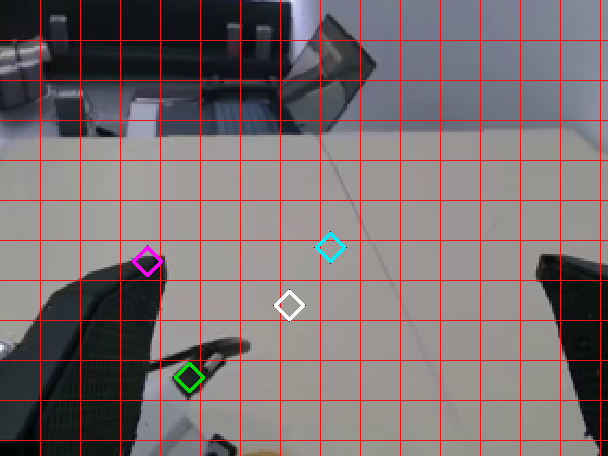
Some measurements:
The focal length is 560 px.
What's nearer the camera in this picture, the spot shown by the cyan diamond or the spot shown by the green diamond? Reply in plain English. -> In this photo, of the spot shown by the cyan diamond and the spot shown by the green diamond, the one closer to the camera is the spot shown by the green diamond.
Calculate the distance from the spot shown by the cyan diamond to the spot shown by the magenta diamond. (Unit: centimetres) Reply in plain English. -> The distance from the spot shown by the cyan diamond to the spot shown by the magenta diamond is 44.1cm.
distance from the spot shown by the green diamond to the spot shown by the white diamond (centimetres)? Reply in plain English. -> The direct distance between the spot shown by the green diamond and the spot shown by the white diamond works out to 18.9cm.
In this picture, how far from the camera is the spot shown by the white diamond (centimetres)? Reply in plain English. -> The photo places the spot shown by the white diamond at a depth of 46.4cm.
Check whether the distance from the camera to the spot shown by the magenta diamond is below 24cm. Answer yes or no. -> Yes.
